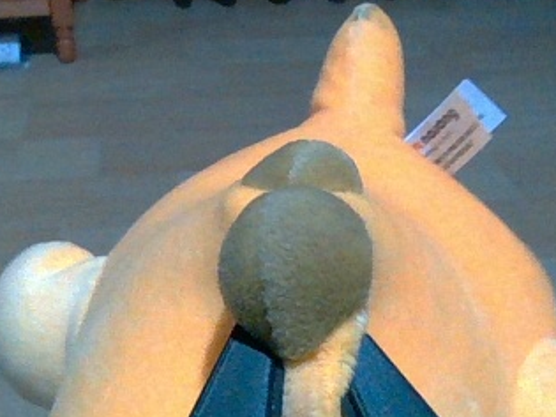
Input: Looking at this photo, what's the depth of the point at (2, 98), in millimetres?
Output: Its depth is about 1249 mm.
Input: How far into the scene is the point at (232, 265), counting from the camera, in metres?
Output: The camera is 0.083 m from the point at (232, 265).
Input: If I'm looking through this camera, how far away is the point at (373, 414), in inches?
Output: About 3.1 in from the camera.
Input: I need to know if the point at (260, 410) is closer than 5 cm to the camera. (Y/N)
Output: N
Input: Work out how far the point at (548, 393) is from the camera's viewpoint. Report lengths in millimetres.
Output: It's about 151 mm away.
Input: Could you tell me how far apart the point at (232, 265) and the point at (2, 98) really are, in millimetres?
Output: It's about 1287 mm.
